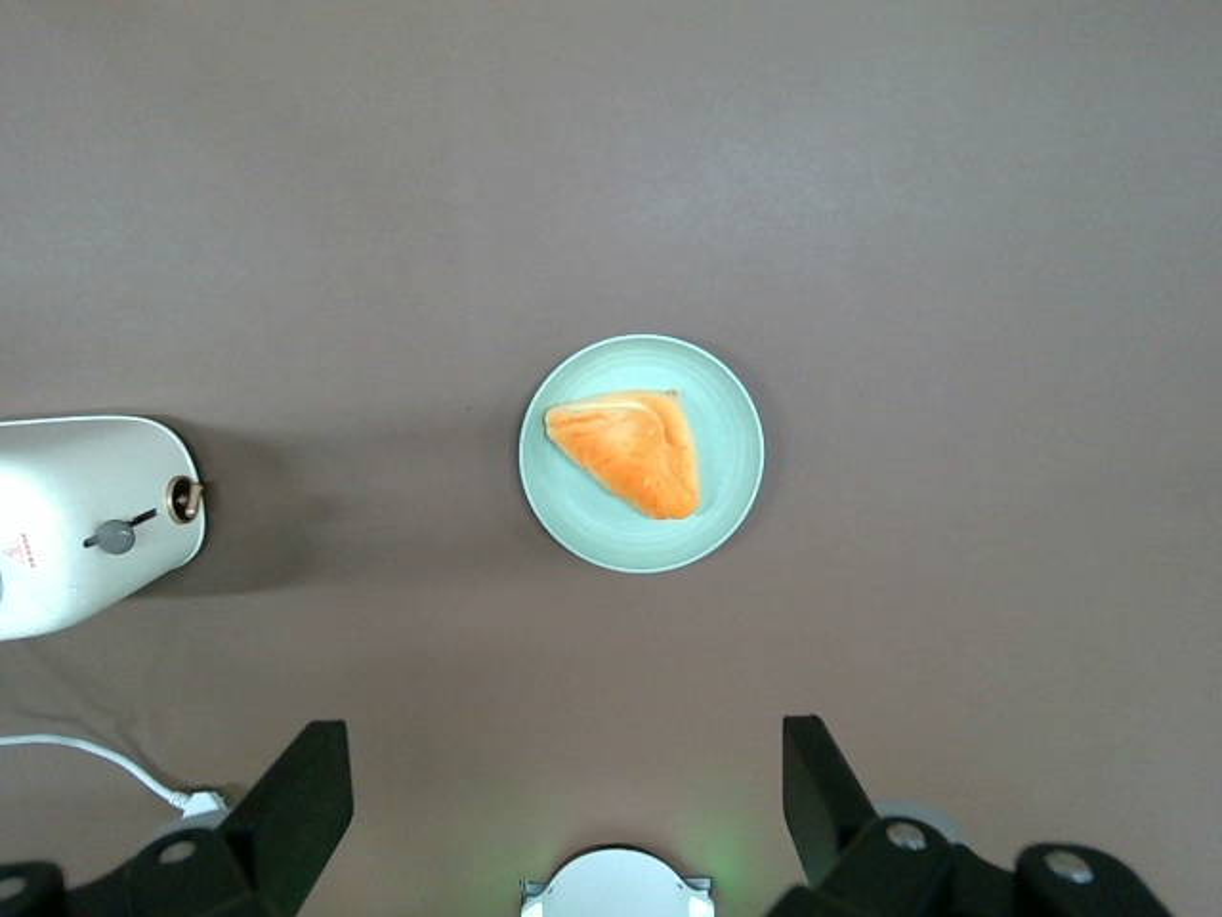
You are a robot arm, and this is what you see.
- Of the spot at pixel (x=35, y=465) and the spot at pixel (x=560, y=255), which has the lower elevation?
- The spot at pixel (x=560, y=255).
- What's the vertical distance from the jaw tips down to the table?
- 470 millimetres.
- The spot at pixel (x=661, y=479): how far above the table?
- 33 millimetres.
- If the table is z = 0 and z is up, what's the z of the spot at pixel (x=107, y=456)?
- 91 millimetres.
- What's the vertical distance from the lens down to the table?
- 609 millimetres.
